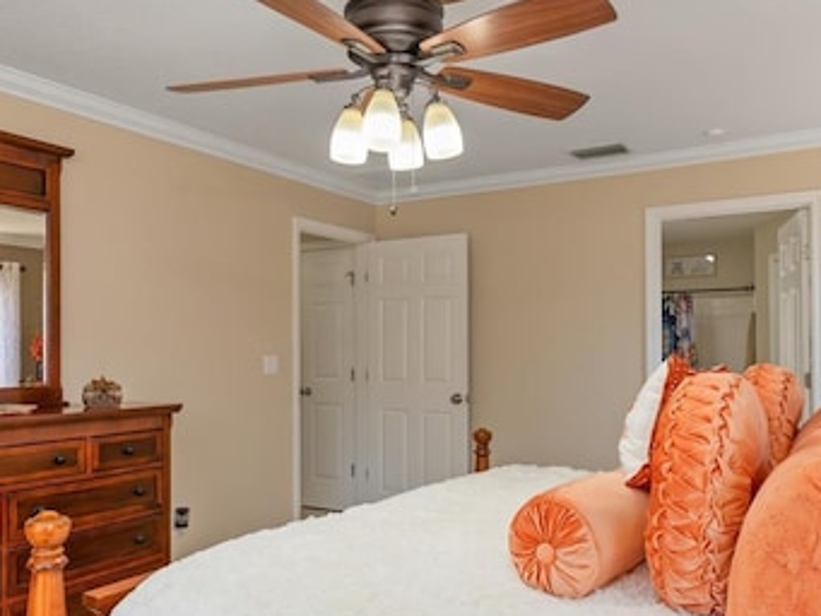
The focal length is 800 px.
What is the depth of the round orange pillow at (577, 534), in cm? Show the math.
Opposite edges: (507, 534), (645, 535)
Actual span ≈ 28.3 cm
Span in the image = √((645 − 507)² + (535 − 534)²) = 138 px
Depth = focal length × actual span / span in the image = 800 × 28.3 / 138 = 164.1 cm
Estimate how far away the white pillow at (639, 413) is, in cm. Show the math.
Opposite edges: (655, 367), (630, 480)
Actual span ≈ 27.4 cm
Span in the image = √((655 − 630)² + (480 − 367)²) = 116 px
Depth = focal length × actual span / span in the image = 800 × 27.4 / 116 = 189.0 cm
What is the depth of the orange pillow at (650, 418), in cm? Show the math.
Opposite edges: (680, 354), (628, 486)
Actual span ≈ 33.9 cm
Span in the image = √((680 − 628)² + (486 − 354)²) = 142 px
Depth = focal length × actual span / span in the image = 800 × 33.9 / 142 = 191.0 cm
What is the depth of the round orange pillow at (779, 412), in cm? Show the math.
Opposite edges: (753, 364), (785, 458)
Actual span ≈ 24.3 cm
Span in the image = √((785 − 753)² + (458 − 364)²) = 99 px
Depth = focal length × actual span / span in the image = 800 × 24.3 / 99 = 196.4 cm
